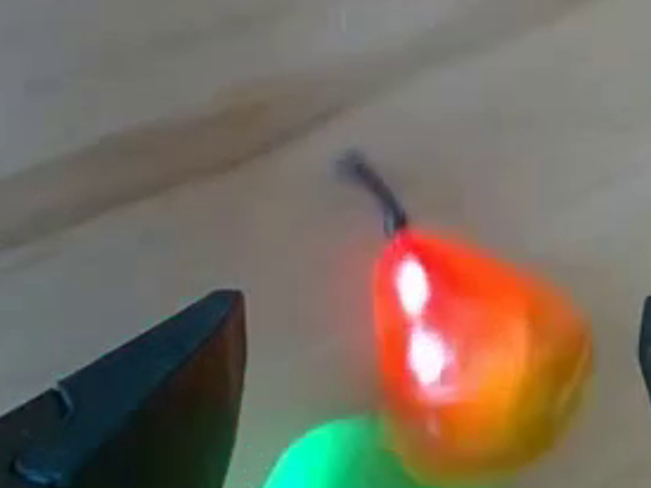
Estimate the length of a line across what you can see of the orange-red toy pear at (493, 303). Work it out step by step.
Real size ≈ 2.7 cm
Edge pixels: (374, 325), (558, 292)
Size in pixels = √((558 − 374)² + (325 − 292)²) = 187 px
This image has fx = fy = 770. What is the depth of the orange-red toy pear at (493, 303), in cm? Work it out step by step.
Distance = focal length × real size ÷ size in pixels = 770 × 2.7 ÷ 187 = 11.1 cm
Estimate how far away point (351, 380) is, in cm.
12.2
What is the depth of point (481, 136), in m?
0.123
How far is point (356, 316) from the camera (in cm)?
12.1
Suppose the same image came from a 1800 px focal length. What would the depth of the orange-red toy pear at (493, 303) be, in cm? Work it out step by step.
Distance = focal length × real size ÷ size in pixels = 1800 × 2.7 ÷ 187 = 26.0 cm
